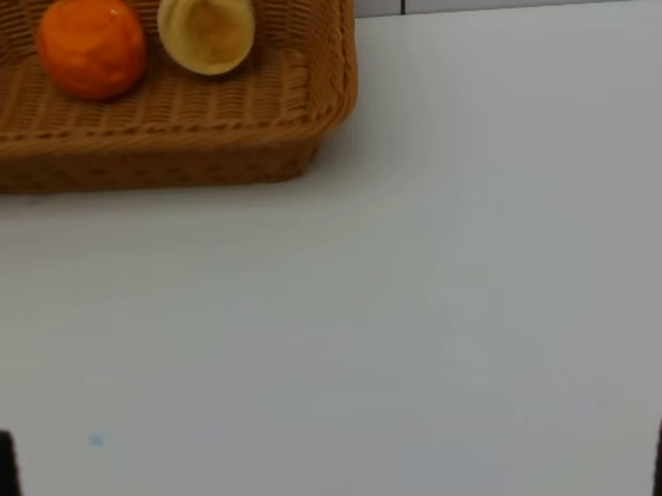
Query: From where the camera stands, is the surface at (363, 101) or the surface at (598, 479) closer?
Result: The surface at (598, 479)
Query: Along the viewing direction, how far away is the surface at (634, 180)? A rough figure will do.
Result: 52 centimetres
Query: Between the surface at (464, 223) and the surface at (122, 449), what's closest to the camera?
Result: The surface at (122, 449)
Query: What distance separates the surface at (582, 278) from the camera? A rough figure will do.
Result: 47 centimetres
Query: Is the separation between the surface at (480, 346) and the camera under 20 centimetres? Reply YES or NO.
Result: NO
